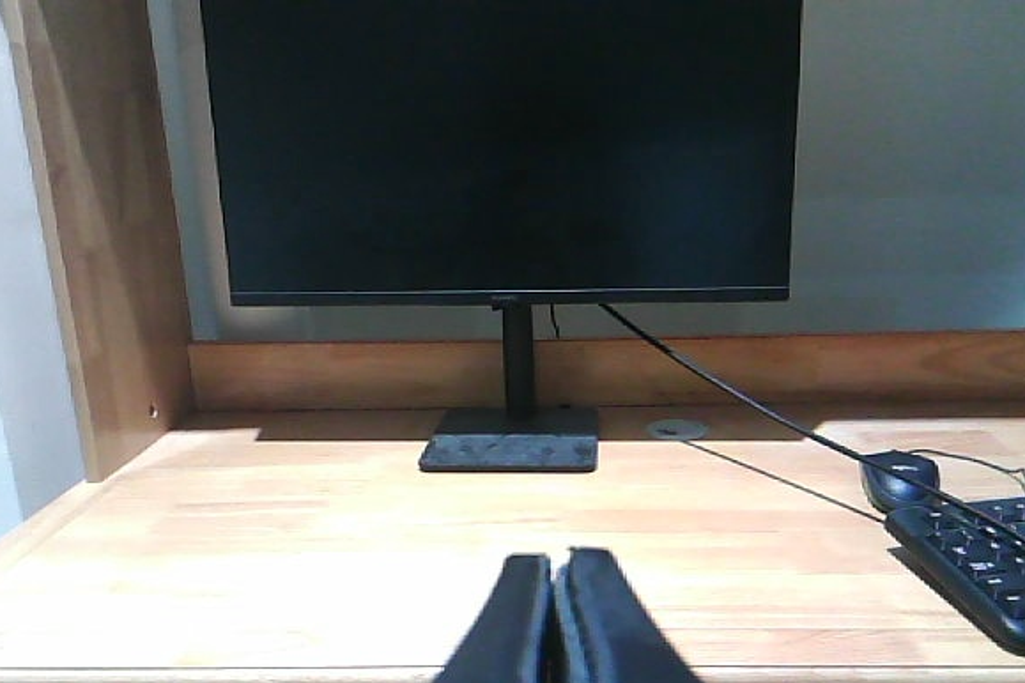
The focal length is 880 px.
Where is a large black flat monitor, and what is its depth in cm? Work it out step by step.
Position in the image: (505, 142)
Opposite edges: (225, 236), (790, 236)
Apparent size = 790 − 225 = 565 px
True size ≈ 52.1 cm
Depth = focal length × true size / apparent size = 880 × 52.1 / 565 = 81.1 cm
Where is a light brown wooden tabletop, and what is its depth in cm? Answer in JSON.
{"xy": [308, 551], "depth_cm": 68.5}
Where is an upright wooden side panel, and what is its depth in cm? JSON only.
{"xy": [89, 229], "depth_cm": 79.9}
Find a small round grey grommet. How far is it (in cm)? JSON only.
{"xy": [678, 429], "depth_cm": 94.2}
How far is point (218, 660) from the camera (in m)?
0.546
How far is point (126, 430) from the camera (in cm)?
87.2
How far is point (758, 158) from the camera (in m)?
0.793
